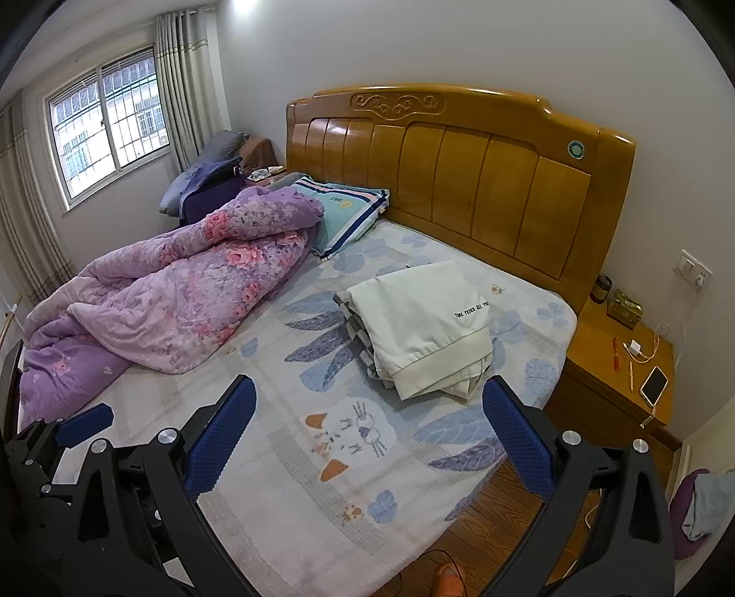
Can you estimate how far the spot at (477, 430) is from the spot at (370, 243) (mm)? Leave out the unit.
787
Can you estimate how far the spot at (195, 164) is from the spot at (566, 419) (mm)? Leave out the unit.
3236
Can you estimate how far the spot at (516, 509) is from the spot at (533, 257) (mm)? Leave out the unit.
924
Camera-to-spot at (557, 415) range (mm)? Leave out the unit.
763
Need depth of the spot at (566, 419) from the camera. I need it in mm. Leave out the unit.
738
